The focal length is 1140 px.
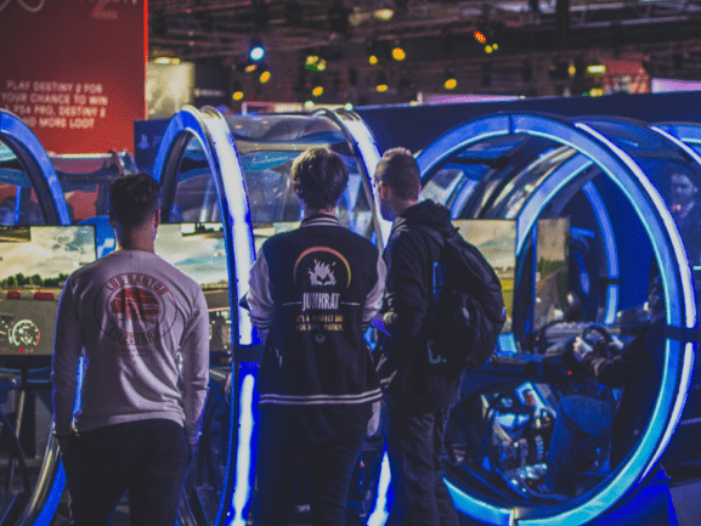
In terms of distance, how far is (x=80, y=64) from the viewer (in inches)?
348

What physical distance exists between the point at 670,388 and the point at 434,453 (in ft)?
5.61

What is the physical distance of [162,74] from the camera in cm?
2462

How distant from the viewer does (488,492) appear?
626 cm

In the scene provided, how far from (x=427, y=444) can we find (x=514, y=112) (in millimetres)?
2404

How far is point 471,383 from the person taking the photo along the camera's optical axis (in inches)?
253

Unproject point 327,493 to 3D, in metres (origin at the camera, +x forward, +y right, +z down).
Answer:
(3.83, -0.08, 0.77)

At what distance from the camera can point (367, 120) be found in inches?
407

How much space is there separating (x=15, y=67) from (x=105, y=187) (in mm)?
1439

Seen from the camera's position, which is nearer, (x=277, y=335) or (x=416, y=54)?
(x=277, y=335)

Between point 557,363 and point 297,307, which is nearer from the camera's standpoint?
point 297,307

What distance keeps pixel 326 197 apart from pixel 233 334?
0.92 metres

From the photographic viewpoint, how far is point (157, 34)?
2334 centimetres

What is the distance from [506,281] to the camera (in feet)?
19.5

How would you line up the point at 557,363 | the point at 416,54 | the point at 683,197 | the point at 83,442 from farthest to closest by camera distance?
1. the point at 416,54
2. the point at 683,197
3. the point at 557,363
4. the point at 83,442

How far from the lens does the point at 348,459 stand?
386cm

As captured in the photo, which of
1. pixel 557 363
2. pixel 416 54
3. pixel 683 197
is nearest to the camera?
pixel 557 363

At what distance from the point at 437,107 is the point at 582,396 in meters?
4.28

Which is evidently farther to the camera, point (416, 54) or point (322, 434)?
point (416, 54)

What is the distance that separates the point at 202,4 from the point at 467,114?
14980mm

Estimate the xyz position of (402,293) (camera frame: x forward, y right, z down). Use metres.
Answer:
(4.16, 0.19, 0.11)

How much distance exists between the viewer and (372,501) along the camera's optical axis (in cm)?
515

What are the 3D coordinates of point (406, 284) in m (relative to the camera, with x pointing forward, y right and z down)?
(4.16, 0.20, 0.08)
